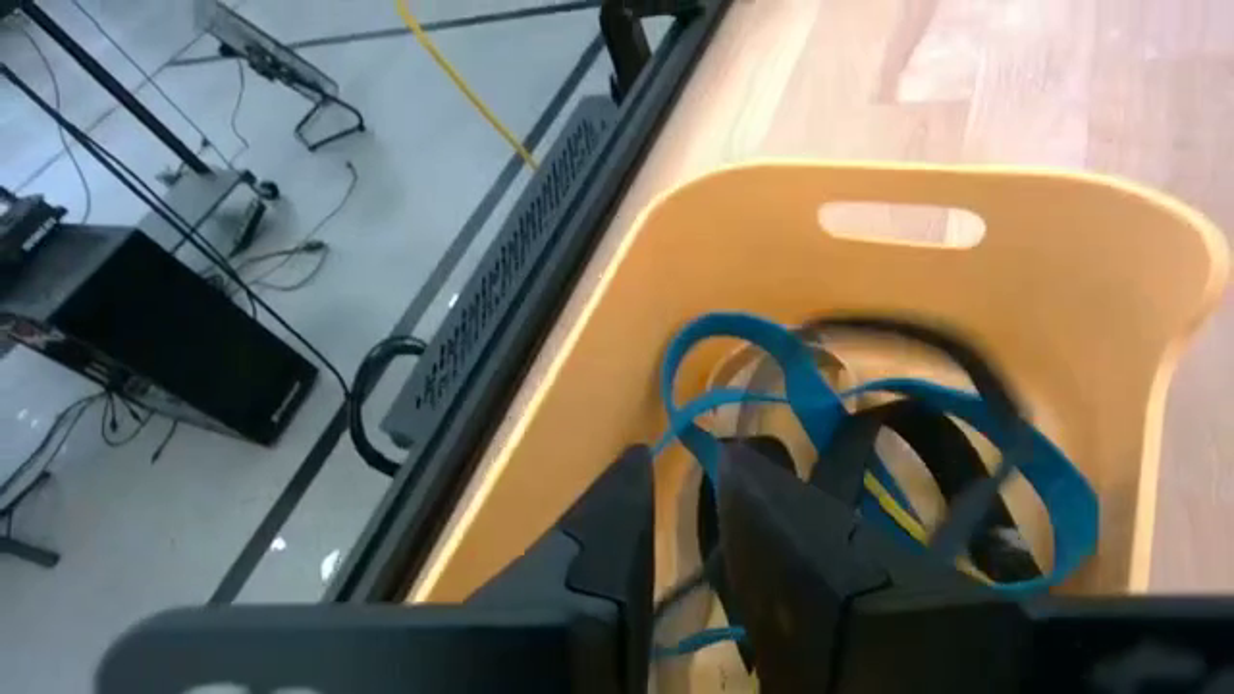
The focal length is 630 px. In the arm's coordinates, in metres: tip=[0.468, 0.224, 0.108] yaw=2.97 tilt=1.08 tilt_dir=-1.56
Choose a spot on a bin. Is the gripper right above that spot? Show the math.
Bin: pixel (1082, 290)
Where the gripper would land: (767, 631)
Offset right in the image: about 0.101 m
Offset up in the image: about 0.065 m
Image right, in the arm's axes = (cos(yaw), sin(yaw)) = (cos(2.97), sin(2.97)) = (-0.985, 0.171)
Image up, in the arm's axes = (-sin(yaw), cos(yaw)) = (-0.171, -0.985)
Move = offset right * image right + offset up * image up = 0.101 * (-0.985, 0.171) + 0.065 * (-0.171, -0.985) = (-0.111, -0.047) m
New position = tip + move = (0.468, 0.224) + (-0.111, -0.047) = (0.357, 0.177) m
Length of the move = sqrt((-0.111)^2 + (-0.047)^2) = 0.121 m
Lined up (within 0.02 m)? 0.121 >= 0.02, so no
